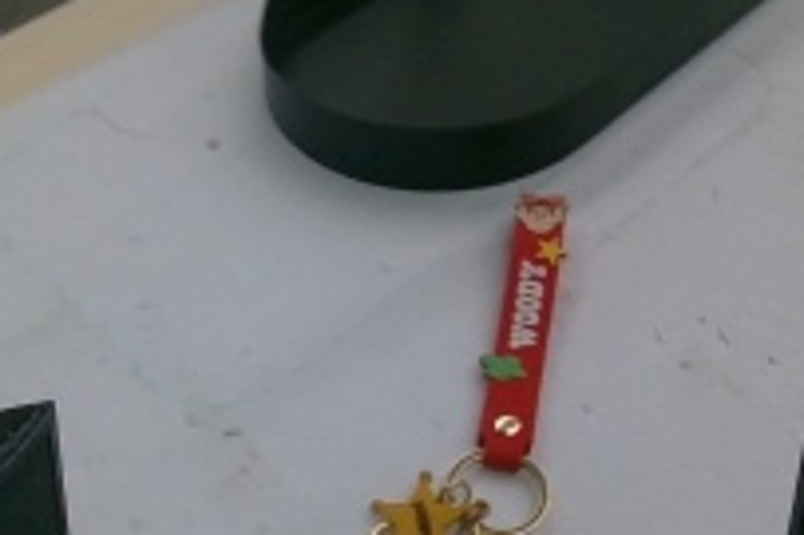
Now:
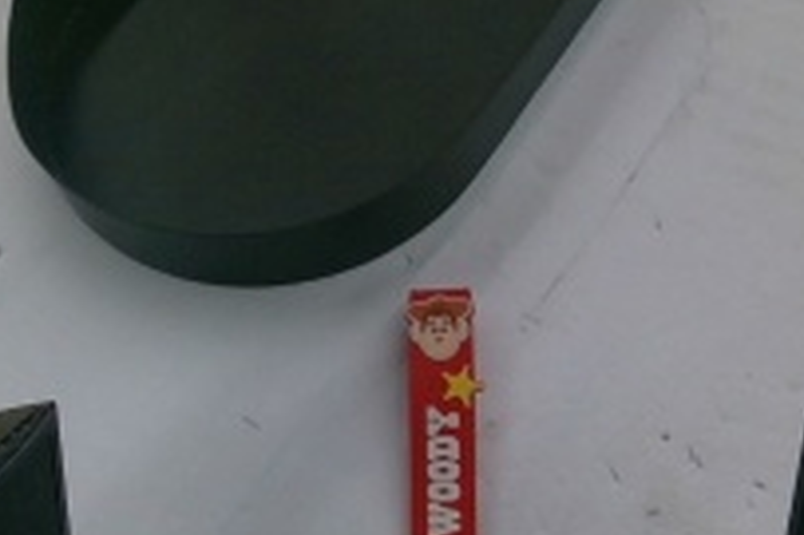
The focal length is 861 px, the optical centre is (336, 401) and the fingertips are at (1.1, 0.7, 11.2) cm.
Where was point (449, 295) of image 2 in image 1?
[551, 196]
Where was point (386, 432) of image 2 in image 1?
[487, 285]
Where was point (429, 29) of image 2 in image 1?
[561, 61]
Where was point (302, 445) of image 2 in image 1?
[421, 286]
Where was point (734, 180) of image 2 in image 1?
[777, 175]
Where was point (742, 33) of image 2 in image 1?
[795, 92]
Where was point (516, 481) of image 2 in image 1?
[581, 331]
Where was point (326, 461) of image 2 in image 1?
[438, 299]
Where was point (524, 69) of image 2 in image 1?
[628, 73]
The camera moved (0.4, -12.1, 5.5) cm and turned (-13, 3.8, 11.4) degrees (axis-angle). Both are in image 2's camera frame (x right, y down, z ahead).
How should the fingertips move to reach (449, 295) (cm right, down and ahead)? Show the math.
Match in image 1: (551, 196)
Lens distortion: small
With the camera's turn undone = (551, 196) rotated by (13, -3.8, -11.4) degrees = (440, -58)
Disparity in y = -58 − 295 = -353 px
Pixels from centre = -58 − 401 = -459 px
Depth = (focal length × move down − pixels from centre × move ahead) / disparity = (861 × (-12.1) − (-459) × 5.5) / (-353) = (-10418.1 − (-2524.5)) / (-353) = -7893.6 / (-353) = 22.4 cm
Right of the camera = (x − centre x) × depth / focal length = (449 − 336) × 22.4 / 861 = 2.9 cm
Down from the camera = (y − centre y) × depth / focal length = (295 − 401) × 22.4 / 861 = -2.8 cm
From the fingertips = (right, down, depth) − fingertips = (2.9, -2.8, 22.4) − (1.1, 0.7, 11.2) = (1.8, -3.5, 11.2) cm
Would closing now pinch that exact spot? no
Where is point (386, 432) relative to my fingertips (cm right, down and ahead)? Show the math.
Match in image 1: (487, 285)
Lens distortion: small
With the camera's turn undone = (487, 285) rotated by (13, -3.8, -11.4) degrees = (389, 55)
Disparity in y = 55 − 432 = -377 px
Pixels from centre = 55 − 401 = -346 px
Depth = (focal length × move down − pixels from centre × move ahead) / disparity = (861 × (-12.1) − (-346) × 5.5) / (-377) = (-10418.1 − (-1903)) / (-377) = -8515.1 / (-377) = 22.6 cm
Right of the camera = (x − centre x) × depth / focal length = (386 − 336) × 22.6 / 861 = 1.3 cm
Down from the camera = (y − centre y) × depth / focal length = (432 − 401) × 22.6 / 861 = 0.8 cm
From the fingertips = (right, down, depth) − fingertips = (1.3, 0.8, 22.6) − (1.1, 0.7, 11.2) = (0.2, 0.1, 11.4) cm
Would closing now pinch that exact spot? no
